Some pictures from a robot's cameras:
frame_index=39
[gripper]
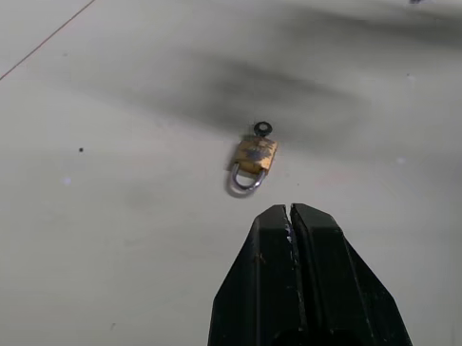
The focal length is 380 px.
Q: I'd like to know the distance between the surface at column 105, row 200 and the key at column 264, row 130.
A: ~105 millimetres
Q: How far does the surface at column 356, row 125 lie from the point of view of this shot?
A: ~252 millimetres
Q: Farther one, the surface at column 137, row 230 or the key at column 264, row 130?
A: the key at column 264, row 130
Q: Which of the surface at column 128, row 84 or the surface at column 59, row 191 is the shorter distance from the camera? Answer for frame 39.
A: the surface at column 59, row 191
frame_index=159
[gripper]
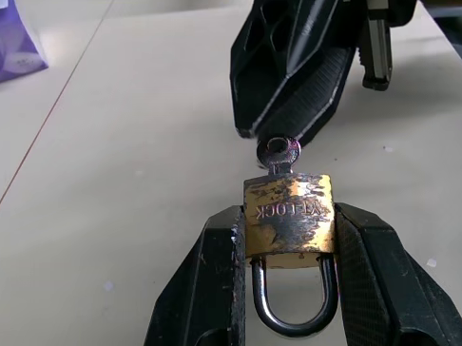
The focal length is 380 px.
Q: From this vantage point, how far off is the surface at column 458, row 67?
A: ~331 millimetres
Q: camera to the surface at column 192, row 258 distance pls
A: ~74 millimetres
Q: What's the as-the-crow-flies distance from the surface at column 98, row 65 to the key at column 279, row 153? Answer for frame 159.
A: ~354 millimetres
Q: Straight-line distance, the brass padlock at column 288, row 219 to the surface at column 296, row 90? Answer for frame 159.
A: ~36 millimetres
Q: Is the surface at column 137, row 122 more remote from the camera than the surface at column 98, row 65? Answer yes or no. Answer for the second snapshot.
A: no
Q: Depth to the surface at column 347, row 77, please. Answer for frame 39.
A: ~284 millimetres
